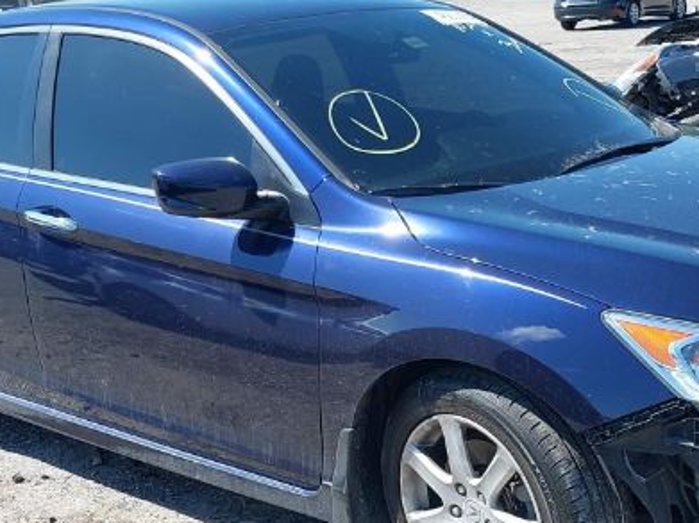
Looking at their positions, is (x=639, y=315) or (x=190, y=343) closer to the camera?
(x=639, y=315)

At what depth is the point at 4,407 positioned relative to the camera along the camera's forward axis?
4902 mm

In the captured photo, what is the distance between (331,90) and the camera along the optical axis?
4138 millimetres

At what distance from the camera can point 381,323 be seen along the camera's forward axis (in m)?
3.53

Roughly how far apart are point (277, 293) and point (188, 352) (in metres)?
0.44

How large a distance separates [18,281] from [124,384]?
0.60 metres

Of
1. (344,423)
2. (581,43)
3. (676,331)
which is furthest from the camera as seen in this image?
(581,43)

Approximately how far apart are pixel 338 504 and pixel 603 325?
1014mm

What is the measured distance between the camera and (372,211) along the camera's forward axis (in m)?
3.67

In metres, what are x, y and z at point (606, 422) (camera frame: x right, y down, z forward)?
(0.62, 0.39, 3.13)

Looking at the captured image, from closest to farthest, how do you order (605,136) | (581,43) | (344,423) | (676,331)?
1. (676,331)
2. (344,423)
3. (605,136)
4. (581,43)

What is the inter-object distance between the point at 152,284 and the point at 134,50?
32.6 inches

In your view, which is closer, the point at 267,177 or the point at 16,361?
the point at 267,177

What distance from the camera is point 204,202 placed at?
12.2 ft

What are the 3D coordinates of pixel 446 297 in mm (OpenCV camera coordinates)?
(250, 92, 3403)

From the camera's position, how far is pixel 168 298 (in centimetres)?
408

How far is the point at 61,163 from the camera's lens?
455 centimetres

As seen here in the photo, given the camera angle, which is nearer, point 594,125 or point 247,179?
point 247,179

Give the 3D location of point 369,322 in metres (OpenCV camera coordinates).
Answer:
(0.05, 0.16, 3.56)

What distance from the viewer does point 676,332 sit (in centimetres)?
311

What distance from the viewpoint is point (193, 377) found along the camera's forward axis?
4.08m

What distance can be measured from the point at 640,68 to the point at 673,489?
228 inches

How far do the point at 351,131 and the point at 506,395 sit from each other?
3.46 ft
